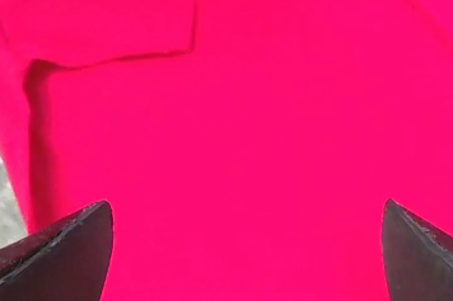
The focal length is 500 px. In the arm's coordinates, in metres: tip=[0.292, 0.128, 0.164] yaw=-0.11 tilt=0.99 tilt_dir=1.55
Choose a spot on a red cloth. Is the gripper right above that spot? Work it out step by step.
Red cloth: at (250, 47)
Where the gripper would land: (287, 213)
Gap right in the image: about -0.022 m
Gap up in the image: about 0.103 m
Image right, in the arm's axes = (cos(yaw), sin(yaw)) = (cos(-0.11), sin(-0.11)) = (0.994, -0.110)
Image up, in the arm's axes = (-sin(yaw), cos(yaw)) = (0.110, 0.994)
Move = gap right * image right + gap up * image up = -0.022 * (0.994, -0.110) + 0.103 * (0.110, 0.994) = (-0.011, 0.105) m
Goal = tip + move = (0.292, 0.128) + (-0.011, 0.105) = (0.281, 0.233) m
Distance to move = sqrt((-0.011)^2 + 0.105^2) = 0.106 m
Lined up (within 0.02 m)? 0.106 >= 0.02, so no
